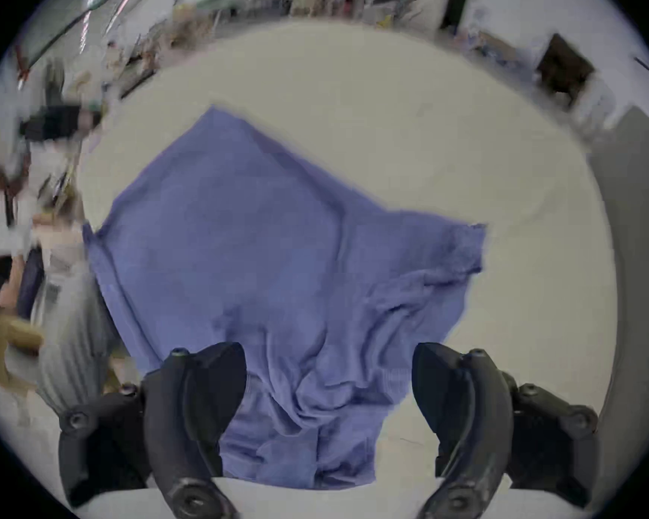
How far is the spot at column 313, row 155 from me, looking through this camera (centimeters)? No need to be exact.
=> 28 cm
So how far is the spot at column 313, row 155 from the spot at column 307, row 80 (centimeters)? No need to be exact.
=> 27 cm
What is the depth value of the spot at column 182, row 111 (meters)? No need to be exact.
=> 0.35 m
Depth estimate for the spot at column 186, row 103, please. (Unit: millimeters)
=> 367 mm
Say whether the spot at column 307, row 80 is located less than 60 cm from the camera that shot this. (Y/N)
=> Y
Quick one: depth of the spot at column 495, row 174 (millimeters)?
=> 277 mm
